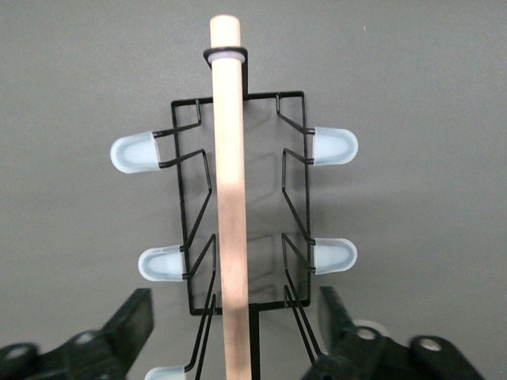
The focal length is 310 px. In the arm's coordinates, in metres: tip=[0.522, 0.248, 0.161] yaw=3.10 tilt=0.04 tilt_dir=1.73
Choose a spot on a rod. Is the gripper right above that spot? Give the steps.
Rod: at (230, 182)
Where the gripper would land: (236, 309)
Offset right in the image ~ -0.001 m
Offset up in the image ~ 0.069 m
Image right, in the arm's axes = (cos(yaw), sin(yaw)) = (cos(3.10), sin(3.10)) = (-0.999, 0.042)
Image up, in the arm's axes = (-sin(yaw), cos(yaw)) = (-0.042, -0.999)
Move = offset right * image right + offset up * image up = -0.001 * (-0.999, 0.042) + 0.069 * (-0.042, -0.999) = (-0.002, -0.069) m
New position = tip + move = (0.522, 0.248) + (-0.002, -0.069) = (0.520, 0.179) m
Length of the move = sqrt((-0.002)**2 + (-0.069)**2) = 0.069 m
Lined up (within 0.02 m)? 0.069 >= 0.02, so no
